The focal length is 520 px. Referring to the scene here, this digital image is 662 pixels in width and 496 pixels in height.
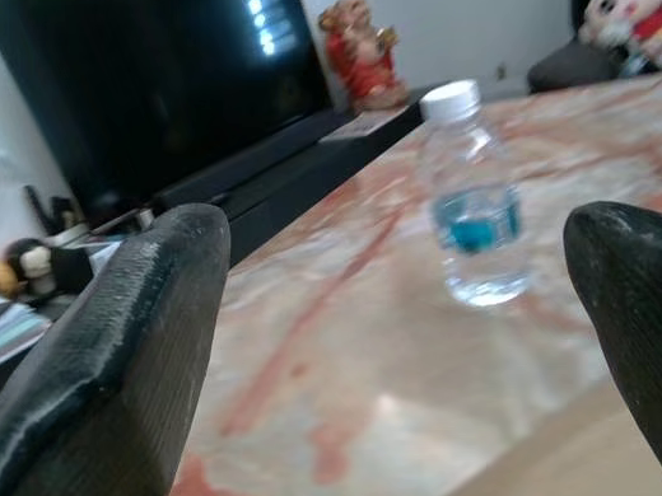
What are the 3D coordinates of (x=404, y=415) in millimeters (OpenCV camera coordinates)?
(37, 85, 265)

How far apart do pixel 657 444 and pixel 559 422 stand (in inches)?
6.51

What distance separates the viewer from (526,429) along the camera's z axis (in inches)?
9.22

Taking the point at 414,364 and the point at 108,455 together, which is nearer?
the point at 108,455

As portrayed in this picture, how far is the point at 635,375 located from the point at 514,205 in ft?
0.766

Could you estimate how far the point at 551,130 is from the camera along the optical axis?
587 mm

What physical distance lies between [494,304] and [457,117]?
0.120 metres

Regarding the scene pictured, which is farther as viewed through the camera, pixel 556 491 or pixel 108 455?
pixel 556 491

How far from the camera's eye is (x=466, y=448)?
9.24 inches

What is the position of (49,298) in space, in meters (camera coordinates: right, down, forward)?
(-0.582, 0.103, 1.048)

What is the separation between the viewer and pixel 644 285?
0.076m

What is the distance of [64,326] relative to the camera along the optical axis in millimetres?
61

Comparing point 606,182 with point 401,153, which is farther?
point 401,153

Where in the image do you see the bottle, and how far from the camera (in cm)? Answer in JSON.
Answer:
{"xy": [472, 211], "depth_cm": 29.6}

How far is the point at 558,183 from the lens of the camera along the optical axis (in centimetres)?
45.3

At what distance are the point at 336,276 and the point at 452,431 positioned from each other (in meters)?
0.198

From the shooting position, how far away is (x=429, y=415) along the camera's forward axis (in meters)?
0.260

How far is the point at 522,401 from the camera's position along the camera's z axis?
25.0cm
